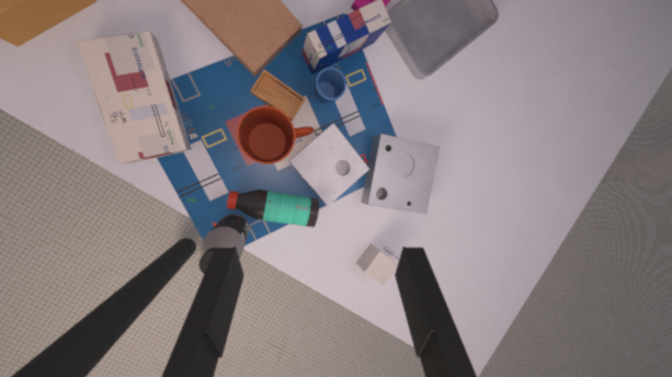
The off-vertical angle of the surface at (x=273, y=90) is 89°.
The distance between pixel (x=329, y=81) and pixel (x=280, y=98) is 9.1 centimeters.
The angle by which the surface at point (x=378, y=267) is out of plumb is 90°.
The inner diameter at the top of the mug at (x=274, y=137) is 7.5 centimeters.
